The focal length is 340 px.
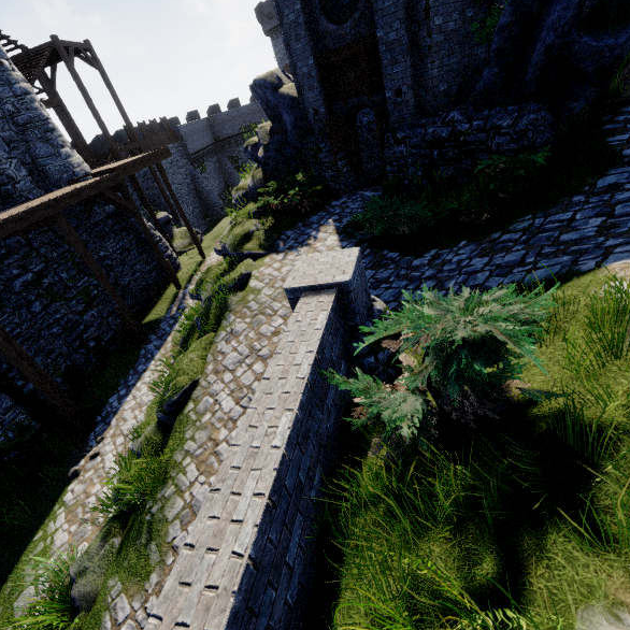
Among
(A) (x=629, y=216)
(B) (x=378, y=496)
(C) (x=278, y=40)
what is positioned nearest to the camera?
(B) (x=378, y=496)

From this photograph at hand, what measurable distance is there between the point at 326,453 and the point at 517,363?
6.78 feet

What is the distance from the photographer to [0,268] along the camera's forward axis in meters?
11.5

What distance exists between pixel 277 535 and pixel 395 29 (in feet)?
37.6

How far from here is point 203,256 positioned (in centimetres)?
2015

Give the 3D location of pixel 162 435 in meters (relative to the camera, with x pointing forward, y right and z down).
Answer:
(7.86, -3.37, 2.68)

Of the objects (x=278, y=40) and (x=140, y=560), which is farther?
(x=278, y=40)

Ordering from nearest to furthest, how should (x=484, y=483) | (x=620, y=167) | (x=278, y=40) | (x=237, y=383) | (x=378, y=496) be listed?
(x=484, y=483) → (x=378, y=496) → (x=620, y=167) → (x=237, y=383) → (x=278, y=40)

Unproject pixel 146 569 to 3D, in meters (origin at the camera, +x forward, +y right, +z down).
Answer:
(5.80, -2.71, 4.11)

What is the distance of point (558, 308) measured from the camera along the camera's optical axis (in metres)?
3.43

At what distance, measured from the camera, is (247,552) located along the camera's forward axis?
7.35ft

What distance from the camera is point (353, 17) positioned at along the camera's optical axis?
984cm

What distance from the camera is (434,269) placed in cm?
669

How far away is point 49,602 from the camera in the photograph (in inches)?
231

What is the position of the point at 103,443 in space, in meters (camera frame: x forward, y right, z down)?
(9.78, -5.80, 3.52)

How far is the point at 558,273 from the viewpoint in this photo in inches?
165

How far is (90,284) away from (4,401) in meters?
5.78

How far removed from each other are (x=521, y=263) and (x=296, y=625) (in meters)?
5.07

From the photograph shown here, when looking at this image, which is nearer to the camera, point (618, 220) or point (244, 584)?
point (244, 584)

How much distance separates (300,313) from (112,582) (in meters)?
5.58

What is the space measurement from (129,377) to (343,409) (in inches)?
413

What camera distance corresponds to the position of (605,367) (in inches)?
104

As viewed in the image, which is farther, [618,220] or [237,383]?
[237,383]
